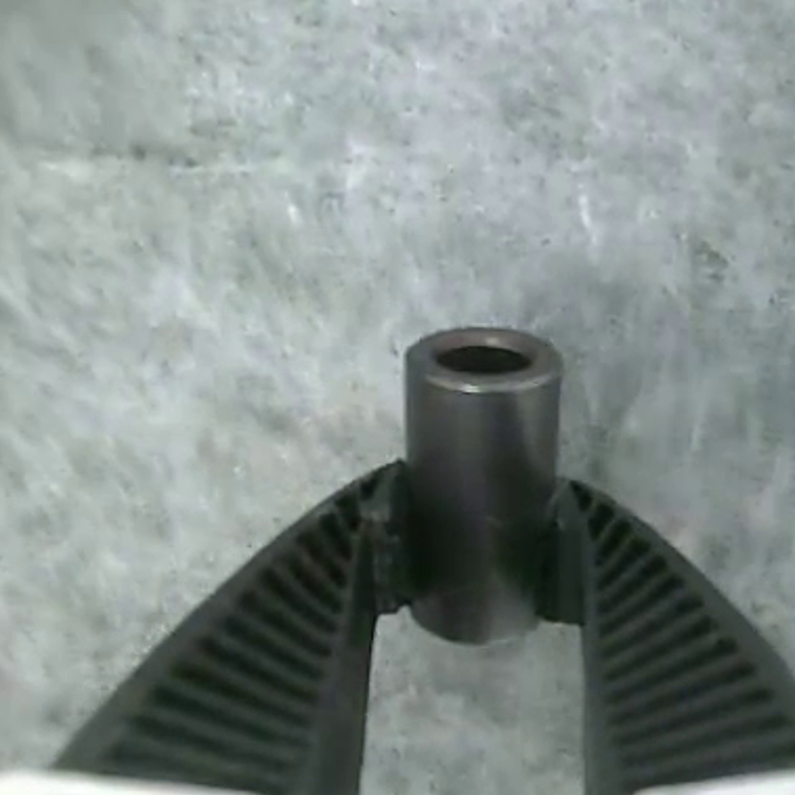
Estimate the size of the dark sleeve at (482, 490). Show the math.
Real size ≈ 4.1 cm
Endpoints: (482, 328), (482, 642)
Apparent size = 642 - 328 = 314 px
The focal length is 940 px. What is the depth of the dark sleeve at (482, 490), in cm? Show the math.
Distance = focal length · real size / apparent size = 940 · 4.1 / 314 = 12.3 cm
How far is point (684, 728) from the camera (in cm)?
8.7
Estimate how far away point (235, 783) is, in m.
0.079
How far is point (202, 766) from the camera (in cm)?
8.0
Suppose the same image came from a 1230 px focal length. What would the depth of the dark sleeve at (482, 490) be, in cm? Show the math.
Distance = focal length · real size / apparent size = 1230 · 4.1 / 314 = 16.1 cm
